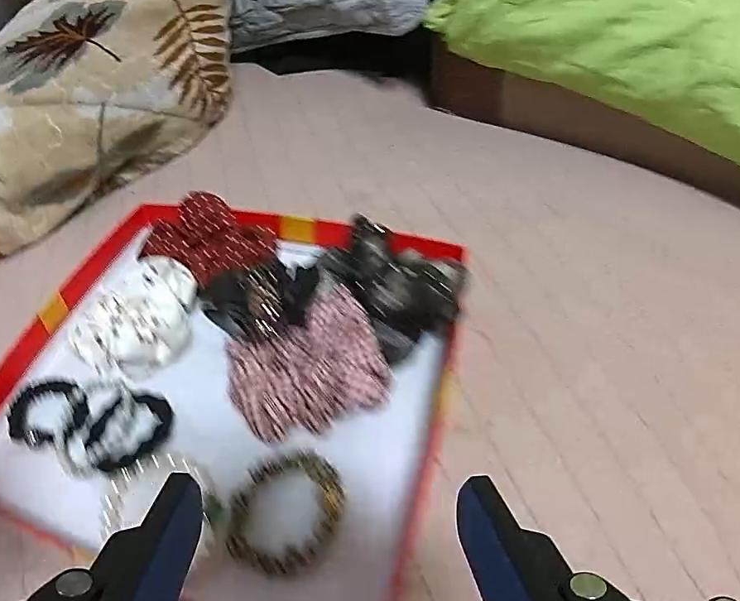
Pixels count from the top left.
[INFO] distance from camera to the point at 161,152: 492 millimeters.
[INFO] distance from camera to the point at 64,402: 267 millimeters.
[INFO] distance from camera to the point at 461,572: 213 millimeters.
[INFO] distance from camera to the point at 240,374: 260 millimeters.
